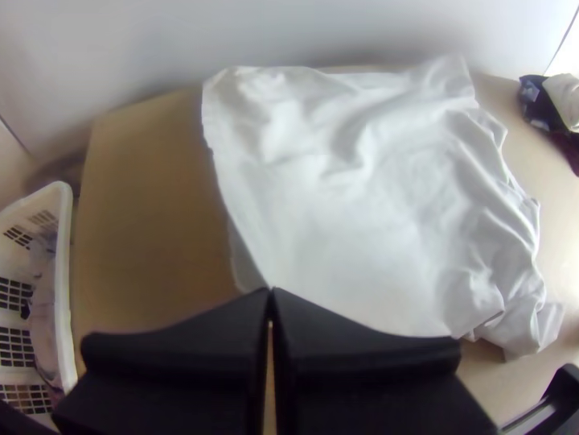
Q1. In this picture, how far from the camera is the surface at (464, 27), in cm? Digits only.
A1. 51.1

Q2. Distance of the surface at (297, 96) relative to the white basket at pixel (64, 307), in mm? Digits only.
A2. 492

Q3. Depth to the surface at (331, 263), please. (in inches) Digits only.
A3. 12.8

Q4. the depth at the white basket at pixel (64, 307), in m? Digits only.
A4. 0.278

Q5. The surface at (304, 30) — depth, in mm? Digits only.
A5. 506

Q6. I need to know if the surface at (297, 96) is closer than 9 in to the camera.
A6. no

